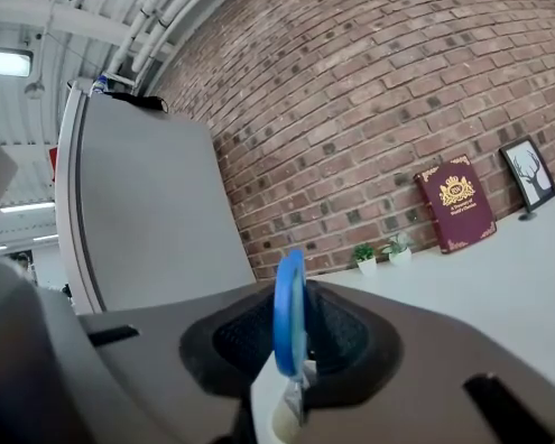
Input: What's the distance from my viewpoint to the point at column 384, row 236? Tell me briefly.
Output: Roughly 47.4 centimetres from the viewpoint.
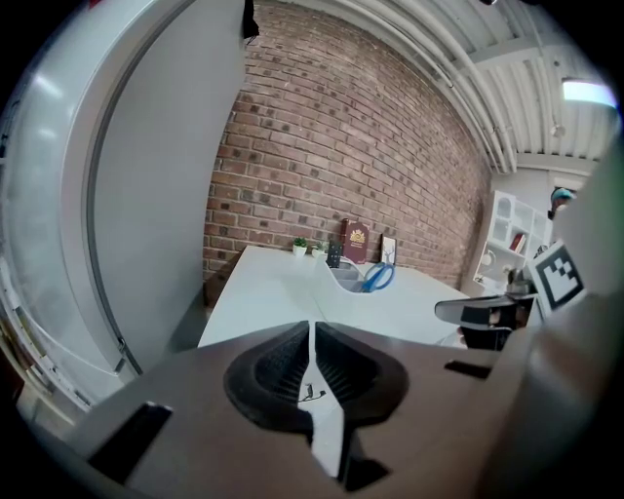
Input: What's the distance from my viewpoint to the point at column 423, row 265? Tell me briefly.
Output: Roughly 114.4 centimetres from the viewpoint.
